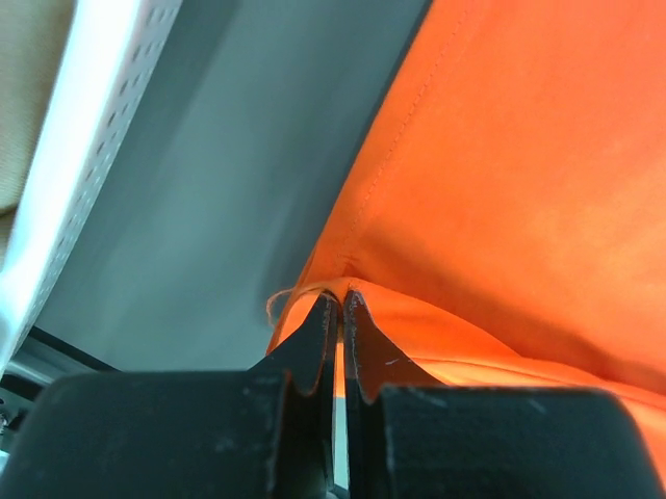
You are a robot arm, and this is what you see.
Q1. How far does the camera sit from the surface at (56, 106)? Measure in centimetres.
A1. It's 7.9 centimetres away.

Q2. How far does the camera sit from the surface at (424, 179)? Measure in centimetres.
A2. It's 16.5 centimetres away.

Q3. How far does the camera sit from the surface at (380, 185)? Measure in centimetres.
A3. It's 16.9 centimetres away.

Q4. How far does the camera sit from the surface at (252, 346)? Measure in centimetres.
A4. It's 22.6 centimetres away.

